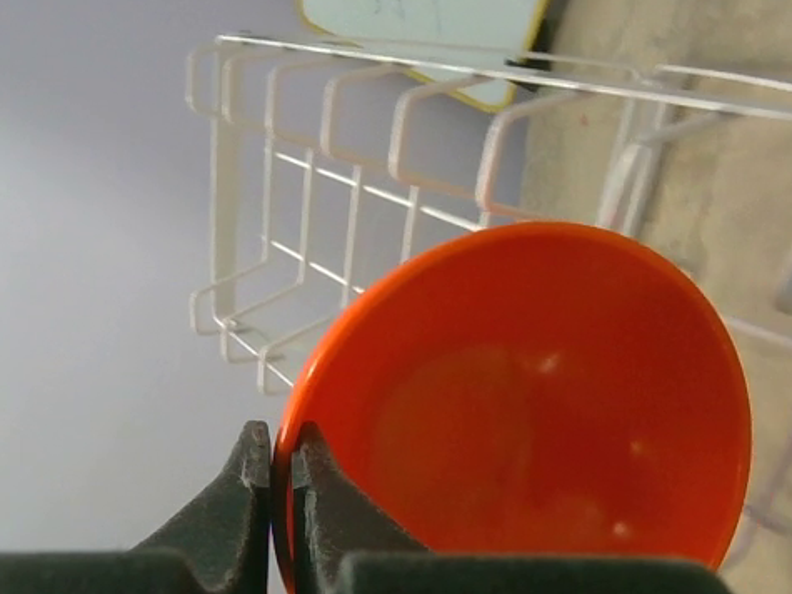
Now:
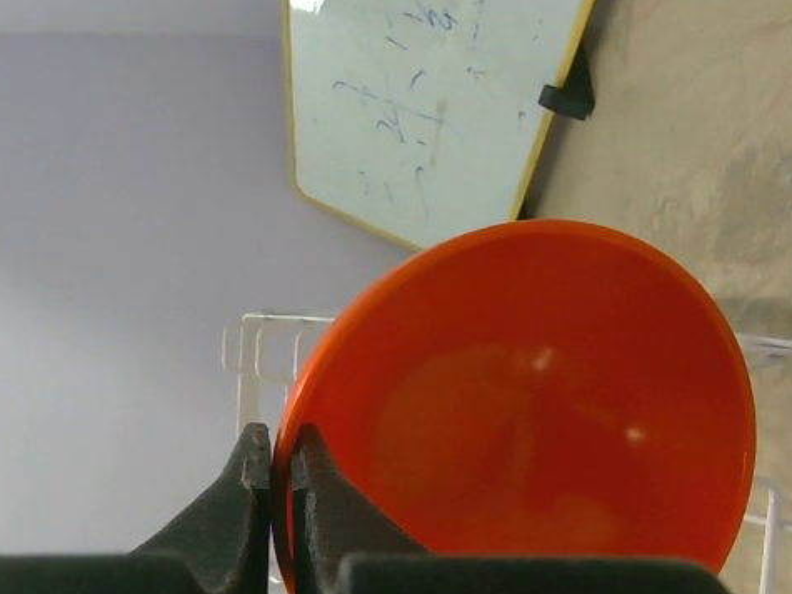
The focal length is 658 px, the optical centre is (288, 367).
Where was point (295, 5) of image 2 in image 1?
out of view
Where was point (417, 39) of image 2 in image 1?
out of view
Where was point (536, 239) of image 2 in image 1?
moved
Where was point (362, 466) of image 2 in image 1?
moved
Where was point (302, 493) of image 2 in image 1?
on the gripper
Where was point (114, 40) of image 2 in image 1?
out of view
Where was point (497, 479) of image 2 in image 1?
moved
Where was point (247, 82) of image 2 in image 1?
out of view
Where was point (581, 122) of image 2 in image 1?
out of view
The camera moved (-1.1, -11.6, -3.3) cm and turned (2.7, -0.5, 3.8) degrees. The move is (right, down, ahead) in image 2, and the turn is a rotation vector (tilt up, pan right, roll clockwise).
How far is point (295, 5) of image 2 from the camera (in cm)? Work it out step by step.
Match in image 1: out of view, so can't triangulate
Depth by eye ≈ 47.5 cm
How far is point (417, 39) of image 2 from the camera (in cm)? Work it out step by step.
Match in image 1: out of view, so can't triangulate
Depth by eye ≈ 43.9 cm
